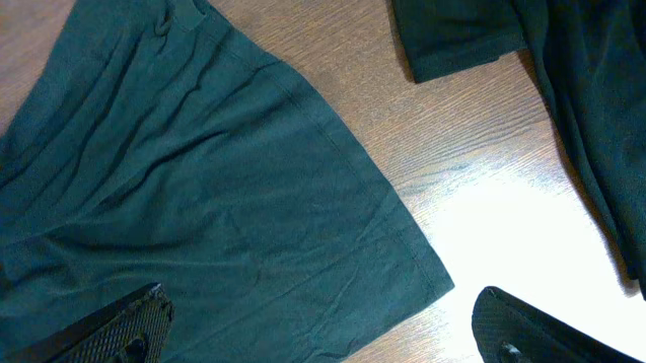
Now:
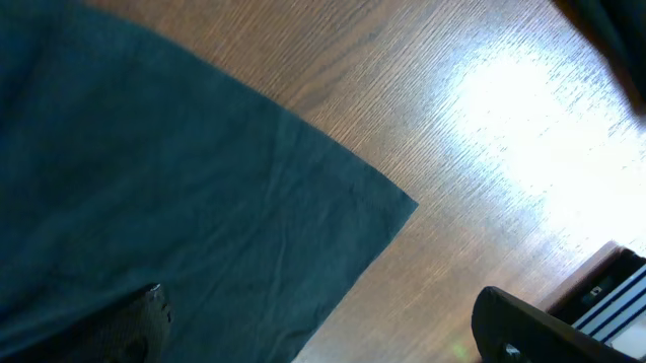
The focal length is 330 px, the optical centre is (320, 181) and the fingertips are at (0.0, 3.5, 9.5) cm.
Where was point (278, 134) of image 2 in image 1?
[383, 202]
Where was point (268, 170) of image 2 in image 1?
[367, 221]
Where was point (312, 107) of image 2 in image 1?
[409, 195]
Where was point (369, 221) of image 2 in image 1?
[417, 285]
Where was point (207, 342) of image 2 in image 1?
[262, 331]
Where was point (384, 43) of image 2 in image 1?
[467, 174]
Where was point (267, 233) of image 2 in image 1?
[346, 264]
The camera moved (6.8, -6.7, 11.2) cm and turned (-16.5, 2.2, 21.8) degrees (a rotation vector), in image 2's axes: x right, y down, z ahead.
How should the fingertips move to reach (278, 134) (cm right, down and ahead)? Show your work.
Same point in image 1: (383, 202)
Lens distortion: small
Corrected for the turn = (383, 202) rotated by (16.5, -2.2, -21.8) degrees = (357, 85)
Parallax in x = 357 - 278 = 79 px
Pixels from centre = 357 - 320 = 37 px
Depth = (focal length · move right - pixels from centre · move ahead) / parallax = (330 · 6.8 - 37 · 11.2) / 79 = (2244 - 414.4) / 79 = 1829.6 / 79 = 23.2 cm
Right of the camera = (x - centre x) · depth / focal length = (278 - 320) · 23.2 / 330 = -3.0 cm
Down from the camera = (y - centre y) · depth / focal length = (134 - 181) · 23.2 / 330 = -3.3 cm
From the fingertips = (right, down, depth) - fingertips = (-3.0, -3.3, 23.2) - (0.0, 3.5, 9.5) = (-3.0, -6.8, 13.7) cm
If I closed now, would that point be between the fingertips? no
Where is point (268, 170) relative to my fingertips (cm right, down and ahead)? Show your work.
Same point in image 1: (367, 221)
Lens distortion: small
Corrected for the turn = (367, 221) rotated by (16.5, -2.2, -21.8) degrees = (348, 109)
Parallax in x = 348 - 268 = 80 px
Pixels from centre = 348 - 320 = 28 px
Depth = (focal length · move right - pixels from centre · move ahead) / parallax = (330 · 6.8 - 28 · 11.2) / 80 = (2244 - 313.6) / 80 = 1930.4 / 80 = 24.1 cm
Right of the camera = (x - centre x) · depth / focal length = (268 - 320) · 24.1 / 330 = -3.8 cm
Down from the camera = (y - centre y) · depth / focal length = (170 - 181) · 24.1 / 330 = -0.8 cm
From the fingertips = (right, down, depth) - fingertips = (-3.8, -0.8, 24.1) - (0.0, 3.5, 9.5) = (-3.8, -4.3, 14.6) cm
If I closed now, would that point be between the fingertips? no
